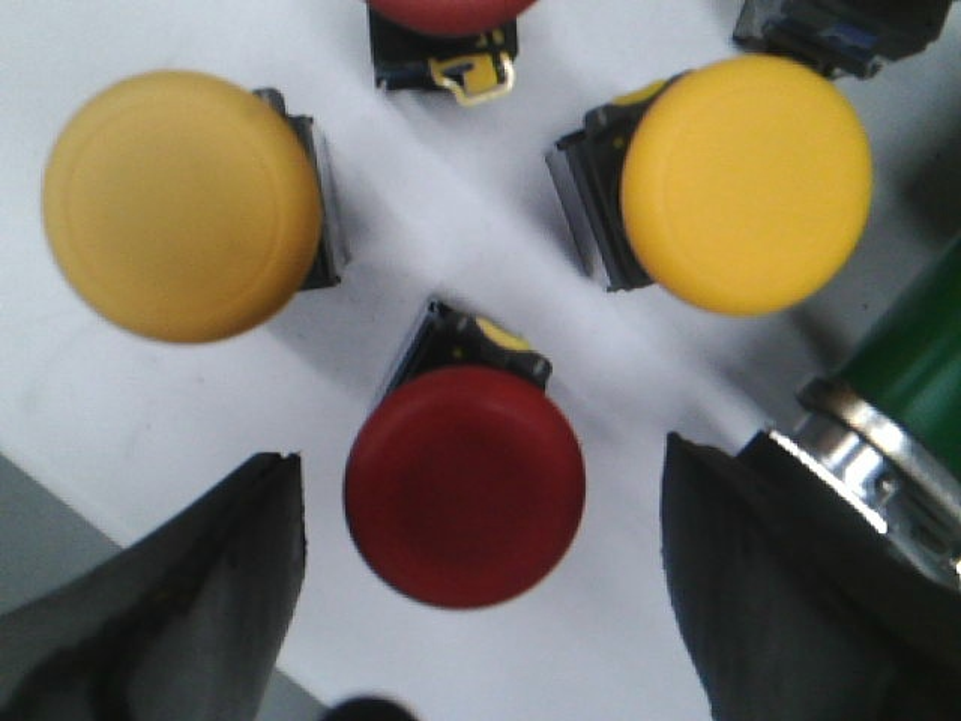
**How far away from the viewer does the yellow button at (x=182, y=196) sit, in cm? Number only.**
10.5

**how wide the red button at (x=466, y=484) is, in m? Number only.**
0.038

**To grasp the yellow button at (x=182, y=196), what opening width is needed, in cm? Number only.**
3.8

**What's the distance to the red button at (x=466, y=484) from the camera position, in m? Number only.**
0.114

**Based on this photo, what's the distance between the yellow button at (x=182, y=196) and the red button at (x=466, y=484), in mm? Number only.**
59

